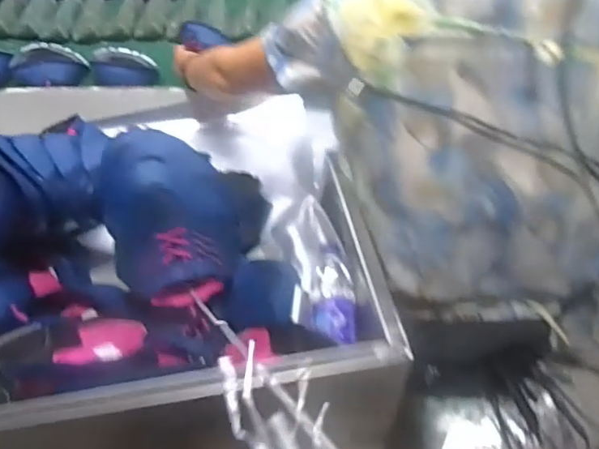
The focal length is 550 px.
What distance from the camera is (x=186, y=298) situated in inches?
26.18

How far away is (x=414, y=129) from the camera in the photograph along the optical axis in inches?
24.10

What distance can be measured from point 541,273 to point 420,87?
289 mm

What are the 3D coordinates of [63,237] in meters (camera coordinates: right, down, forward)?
(-0.320, 0.017, 0.750)

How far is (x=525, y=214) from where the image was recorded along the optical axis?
631 mm

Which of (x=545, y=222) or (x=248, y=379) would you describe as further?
(x=545, y=222)

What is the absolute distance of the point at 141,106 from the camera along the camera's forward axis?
3.583 feet

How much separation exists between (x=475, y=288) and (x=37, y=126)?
2.756 feet

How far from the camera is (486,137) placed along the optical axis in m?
0.587

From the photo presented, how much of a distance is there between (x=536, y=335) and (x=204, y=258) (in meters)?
0.458

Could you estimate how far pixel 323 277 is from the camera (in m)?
0.805

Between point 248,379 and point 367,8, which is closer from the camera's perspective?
point 248,379

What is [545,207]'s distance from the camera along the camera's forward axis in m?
0.628

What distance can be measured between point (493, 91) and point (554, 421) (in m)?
0.488

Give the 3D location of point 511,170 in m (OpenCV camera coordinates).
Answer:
(0.234, -0.059, 0.601)

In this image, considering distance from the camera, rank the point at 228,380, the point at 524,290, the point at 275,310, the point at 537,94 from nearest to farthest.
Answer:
the point at 228,380 → the point at 537,94 → the point at 524,290 → the point at 275,310

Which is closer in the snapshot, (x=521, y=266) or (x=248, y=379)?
(x=248, y=379)

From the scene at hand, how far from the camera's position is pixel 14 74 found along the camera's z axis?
4.136 feet

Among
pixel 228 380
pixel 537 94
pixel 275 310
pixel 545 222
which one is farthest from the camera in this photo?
pixel 275 310

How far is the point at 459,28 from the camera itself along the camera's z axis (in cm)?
57.5

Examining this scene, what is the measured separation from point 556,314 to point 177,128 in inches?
30.04

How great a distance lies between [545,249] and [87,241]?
2.136 feet

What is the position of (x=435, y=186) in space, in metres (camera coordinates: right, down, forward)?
(0.155, -0.043, 0.622)
